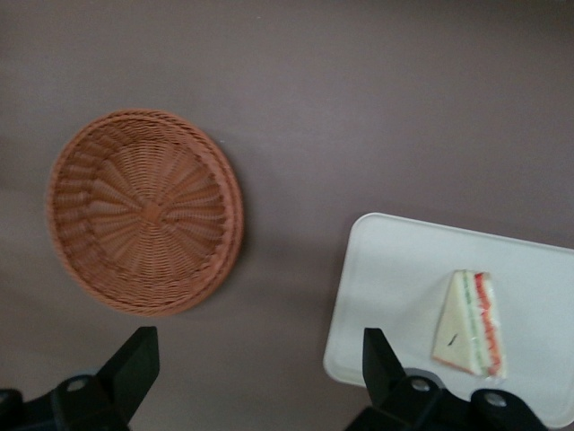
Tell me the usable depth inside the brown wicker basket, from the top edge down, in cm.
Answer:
4.4 cm
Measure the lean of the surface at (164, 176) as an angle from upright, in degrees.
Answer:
88 deg
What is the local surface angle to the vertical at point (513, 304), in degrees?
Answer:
90 deg
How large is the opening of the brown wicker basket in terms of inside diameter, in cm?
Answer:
27.3 cm
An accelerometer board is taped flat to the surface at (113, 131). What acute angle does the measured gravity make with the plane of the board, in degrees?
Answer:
30 deg
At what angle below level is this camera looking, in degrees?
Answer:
82 deg
